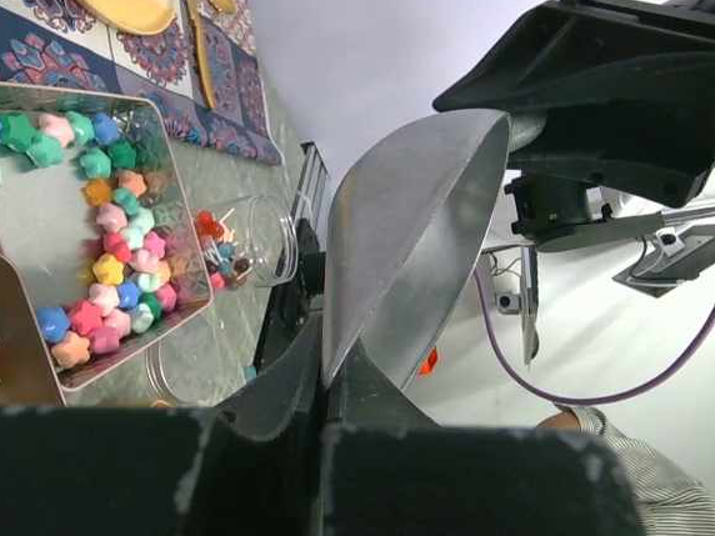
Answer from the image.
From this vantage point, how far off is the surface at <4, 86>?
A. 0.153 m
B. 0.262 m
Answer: B. 0.262 m
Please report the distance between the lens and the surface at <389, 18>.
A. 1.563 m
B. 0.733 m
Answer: B. 0.733 m
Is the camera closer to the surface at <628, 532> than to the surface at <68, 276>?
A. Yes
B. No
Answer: A. Yes
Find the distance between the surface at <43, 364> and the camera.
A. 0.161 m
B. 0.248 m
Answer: B. 0.248 m
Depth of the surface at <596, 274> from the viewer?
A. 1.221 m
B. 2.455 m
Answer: A. 1.221 m
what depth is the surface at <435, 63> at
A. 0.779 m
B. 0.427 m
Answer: A. 0.779 m
